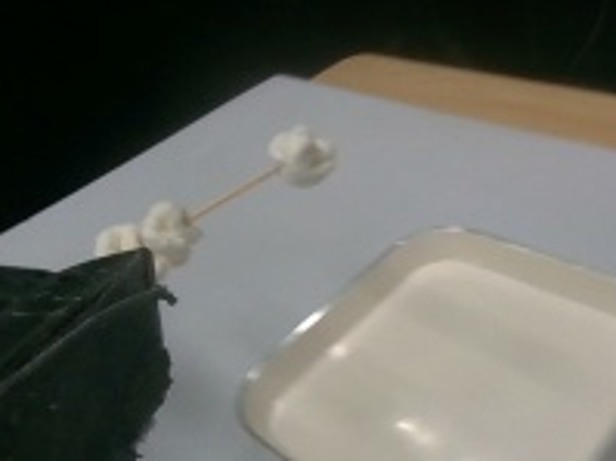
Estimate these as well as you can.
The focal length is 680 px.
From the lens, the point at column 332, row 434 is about 28.9 cm away.
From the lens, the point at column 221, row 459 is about 29.9 cm away.
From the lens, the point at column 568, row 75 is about 144.7 cm away.
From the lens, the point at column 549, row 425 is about 25.5 cm away.
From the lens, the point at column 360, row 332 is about 33.3 cm away.
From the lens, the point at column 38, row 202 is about 64.5 cm away.
